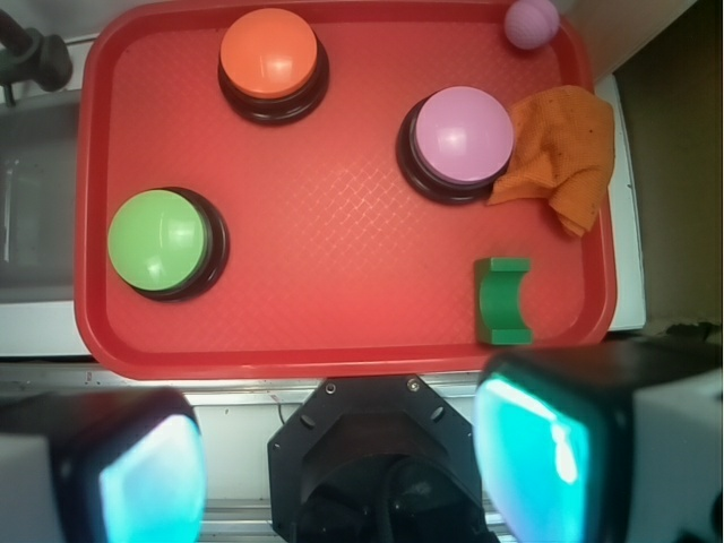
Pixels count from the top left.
Query: How far into the scene is the orange button near (268,52), counting from the camera in cm?
Result: approximately 25.8 cm
Query: Report the depth value at the orange cloth near (562,146). (in cm)
Result: approximately 25.5 cm
Query: Measure the straight-line distance from the orange cloth near (562,146) to the orange button near (268,52). (in cm)
Result: approximately 21.9 cm
Query: What's the camera depth reading for the spot at (257,432) in cm?
Result: approximately 28.0 cm
Query: In the actual world, the pink ball near (529,22) is how far from the spot at (151,119) in cm?
Result: approximately 30.9 cm
Query: For the log: distance between the red tray near (339,250) and the pink button near (462,135) in cm?
Result: approximately 11.9 cm
